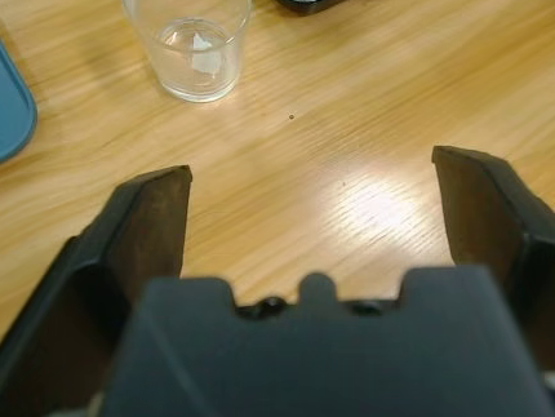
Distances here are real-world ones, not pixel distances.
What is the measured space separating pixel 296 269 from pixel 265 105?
0.13m

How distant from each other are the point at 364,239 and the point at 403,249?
0.03 m

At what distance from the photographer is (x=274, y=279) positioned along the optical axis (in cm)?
29.0

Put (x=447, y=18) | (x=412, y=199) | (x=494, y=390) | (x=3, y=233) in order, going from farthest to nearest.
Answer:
(x=447, y=18)
(x=412, y=199)
(x=3, y=233)
(x=494, y=390)

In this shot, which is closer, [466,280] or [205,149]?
[466,280]

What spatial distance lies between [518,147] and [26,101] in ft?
1.30

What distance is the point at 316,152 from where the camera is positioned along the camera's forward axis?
1.003ft

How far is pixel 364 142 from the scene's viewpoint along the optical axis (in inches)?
12.28

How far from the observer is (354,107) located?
12.37 inches

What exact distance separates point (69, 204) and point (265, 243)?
139 millimetres

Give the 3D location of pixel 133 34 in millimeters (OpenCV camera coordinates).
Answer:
(-109, -132, 295)

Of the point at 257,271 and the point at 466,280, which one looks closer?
the point at 466,280

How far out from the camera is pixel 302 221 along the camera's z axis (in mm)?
298

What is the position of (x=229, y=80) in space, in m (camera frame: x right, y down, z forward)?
(-0.035, -0.094, 0.282)

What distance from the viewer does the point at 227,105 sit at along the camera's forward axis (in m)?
0.30

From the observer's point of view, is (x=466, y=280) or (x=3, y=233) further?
(x=3, y=233)

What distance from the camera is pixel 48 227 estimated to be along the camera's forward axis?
27.3cm

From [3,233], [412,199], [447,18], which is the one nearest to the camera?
[3,233]

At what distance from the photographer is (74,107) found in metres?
0.28

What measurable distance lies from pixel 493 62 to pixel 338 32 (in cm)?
15.0

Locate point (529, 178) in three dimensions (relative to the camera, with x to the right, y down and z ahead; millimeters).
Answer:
(228, -27, 330)

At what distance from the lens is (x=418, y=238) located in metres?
0.31

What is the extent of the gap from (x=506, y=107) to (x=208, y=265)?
297 millimetres
